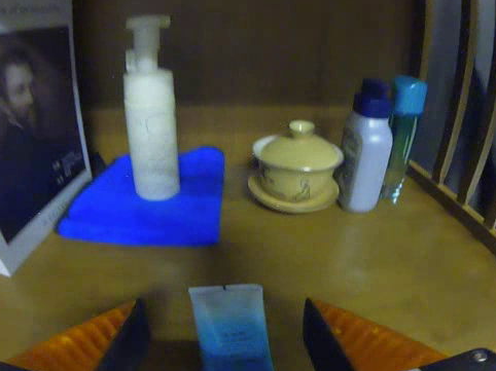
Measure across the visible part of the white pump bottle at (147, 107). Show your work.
Actual span: about 4.3 cm
Opposite edges: (123, 109), (175, 106)
Span in pixels = sqrt((175 - 123)^2 + (109 - 106)^2) = 52 px
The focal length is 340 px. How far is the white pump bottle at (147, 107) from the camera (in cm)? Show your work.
Distance from the camera = focal length * actual span / span in pixels = 340 * 4.3 / 52 = 28.1 cm
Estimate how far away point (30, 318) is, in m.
0.17
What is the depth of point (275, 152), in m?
0.29
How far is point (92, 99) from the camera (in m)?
0.36
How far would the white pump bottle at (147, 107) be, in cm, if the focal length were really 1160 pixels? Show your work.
Distance from the camera = focal length * actual span / span in pixels = 1160 * 4.3 / 52 = 95.9 cm
